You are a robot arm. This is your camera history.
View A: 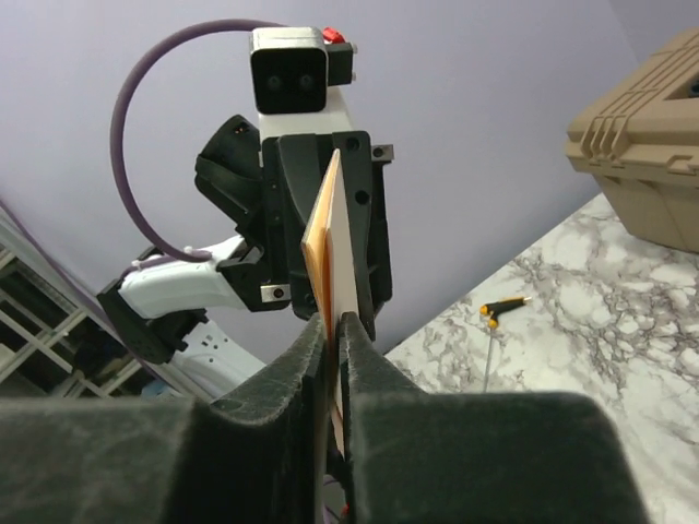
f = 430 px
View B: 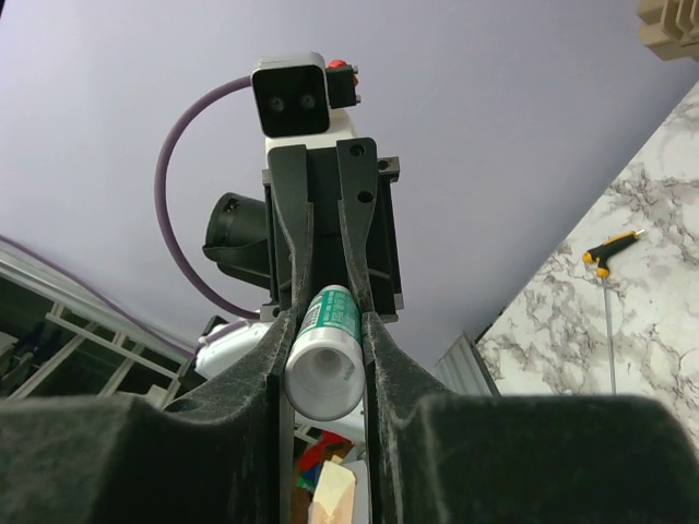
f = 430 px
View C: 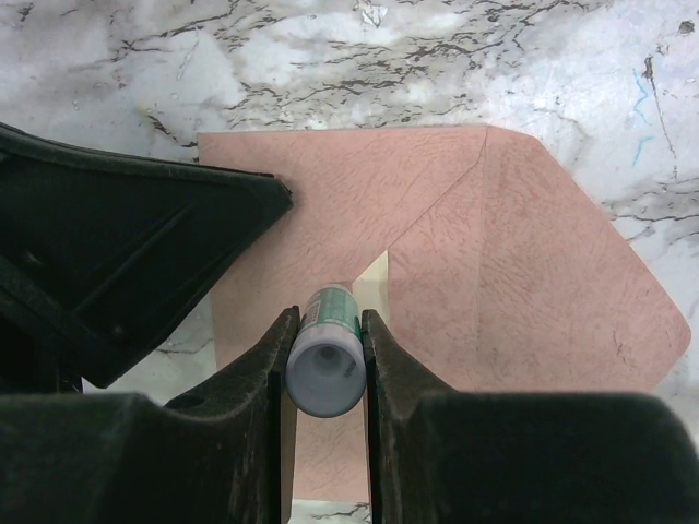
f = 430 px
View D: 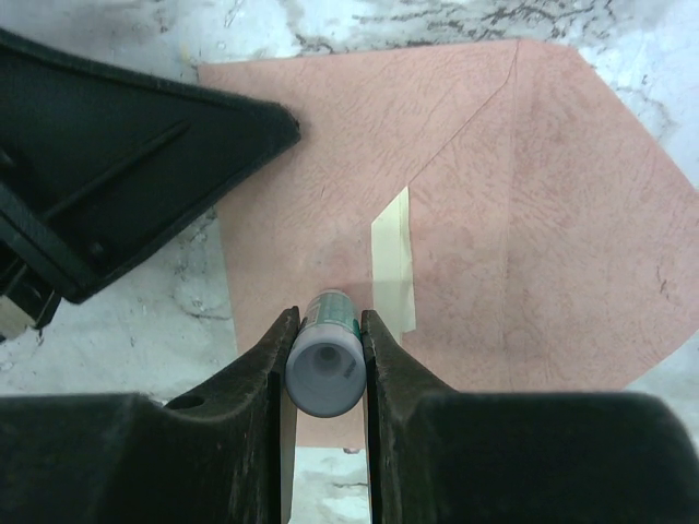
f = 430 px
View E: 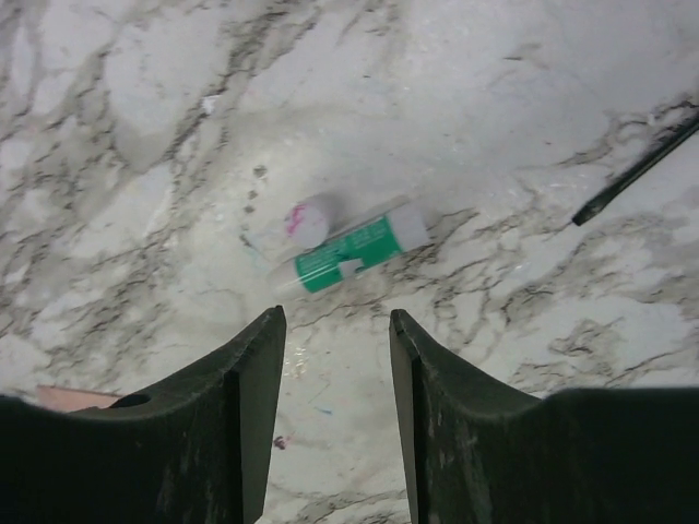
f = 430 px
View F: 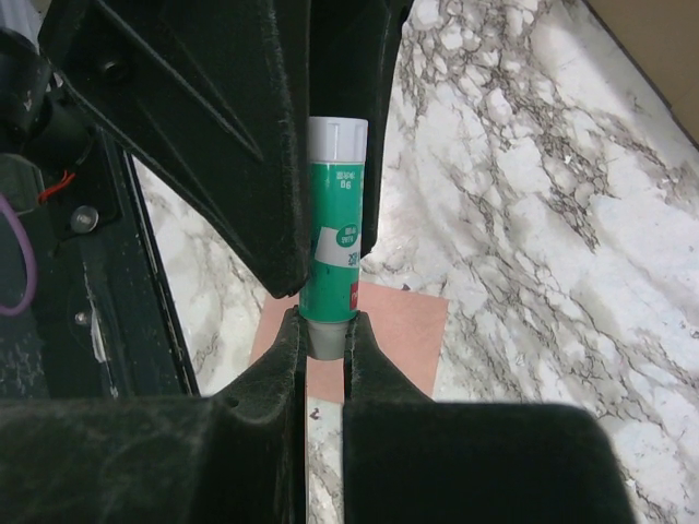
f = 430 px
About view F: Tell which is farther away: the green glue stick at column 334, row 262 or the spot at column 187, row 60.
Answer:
the green glue stick at column 334, row 262
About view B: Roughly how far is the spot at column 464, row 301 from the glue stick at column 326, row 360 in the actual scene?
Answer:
approximately 726mm
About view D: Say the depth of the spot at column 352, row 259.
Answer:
approximately 168mm
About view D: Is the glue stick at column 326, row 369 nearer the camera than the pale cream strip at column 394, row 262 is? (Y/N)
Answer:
Y
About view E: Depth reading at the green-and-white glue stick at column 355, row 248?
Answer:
approximately 187mm
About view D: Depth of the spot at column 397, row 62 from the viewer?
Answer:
approximately 145mm
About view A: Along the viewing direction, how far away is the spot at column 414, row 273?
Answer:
approximately 858mm
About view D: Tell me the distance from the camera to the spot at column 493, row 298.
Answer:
approximately 167mm
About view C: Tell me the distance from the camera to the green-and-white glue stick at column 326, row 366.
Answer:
approximately 104mm
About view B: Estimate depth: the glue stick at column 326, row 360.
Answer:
approximately 119mm
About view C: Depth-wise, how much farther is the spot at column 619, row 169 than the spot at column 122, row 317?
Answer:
approximately 28mm
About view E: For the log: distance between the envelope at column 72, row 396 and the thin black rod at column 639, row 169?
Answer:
approximately 323mm
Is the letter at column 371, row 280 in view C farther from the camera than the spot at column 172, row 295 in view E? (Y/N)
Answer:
N
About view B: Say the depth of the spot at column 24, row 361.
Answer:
approximately 2492mm
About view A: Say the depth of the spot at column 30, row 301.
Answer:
approximately 2118mm
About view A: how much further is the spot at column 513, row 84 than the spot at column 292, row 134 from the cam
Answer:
approximately 526mm
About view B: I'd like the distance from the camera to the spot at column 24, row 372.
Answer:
approximately 2476mm
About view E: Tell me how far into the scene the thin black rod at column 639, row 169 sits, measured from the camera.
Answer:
approximately 181mm
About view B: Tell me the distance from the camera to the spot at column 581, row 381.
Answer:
approximately 537mm
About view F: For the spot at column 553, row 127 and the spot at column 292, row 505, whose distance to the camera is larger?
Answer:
the spot at column 553, row 127
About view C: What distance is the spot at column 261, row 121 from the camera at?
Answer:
approximately 163mm
